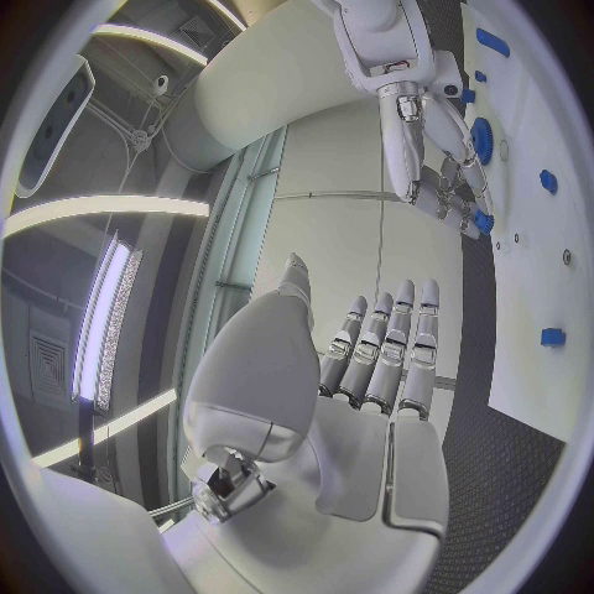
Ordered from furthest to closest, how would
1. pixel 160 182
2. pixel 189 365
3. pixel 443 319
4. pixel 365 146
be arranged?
pixel 189 365
pixel 160 182
pixel 365 146
pixel 443 319

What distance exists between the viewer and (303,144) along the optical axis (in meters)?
1.128

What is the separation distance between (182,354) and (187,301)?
1.607 feet

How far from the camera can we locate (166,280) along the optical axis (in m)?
1.446

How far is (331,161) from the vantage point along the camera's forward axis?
1007mm

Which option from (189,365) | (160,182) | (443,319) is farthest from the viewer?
(189,365)

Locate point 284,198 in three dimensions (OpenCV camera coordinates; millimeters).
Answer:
(-111, -606, 1160)

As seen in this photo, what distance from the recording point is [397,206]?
0.800 meters

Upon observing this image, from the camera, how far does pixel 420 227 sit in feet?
2.421

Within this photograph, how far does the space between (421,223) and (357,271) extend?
1.430ft

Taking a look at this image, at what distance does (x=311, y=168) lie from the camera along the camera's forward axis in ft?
3.531

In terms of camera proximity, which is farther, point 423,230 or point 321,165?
point 321,165

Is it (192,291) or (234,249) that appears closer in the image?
(192,291)

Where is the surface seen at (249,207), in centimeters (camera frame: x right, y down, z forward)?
(-57.6, -86.4, 178.6)

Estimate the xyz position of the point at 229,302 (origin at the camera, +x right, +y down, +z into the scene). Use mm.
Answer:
(-786, 22, 1805)

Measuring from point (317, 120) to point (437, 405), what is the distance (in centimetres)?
179.6

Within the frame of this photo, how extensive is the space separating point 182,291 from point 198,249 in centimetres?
39.1

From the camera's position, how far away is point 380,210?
84.4cm

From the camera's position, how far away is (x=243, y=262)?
1.744m

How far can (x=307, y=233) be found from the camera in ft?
3.427

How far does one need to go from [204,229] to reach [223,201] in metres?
0.326

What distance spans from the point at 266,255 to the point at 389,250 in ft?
2.654

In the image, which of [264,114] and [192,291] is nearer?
[264,114]
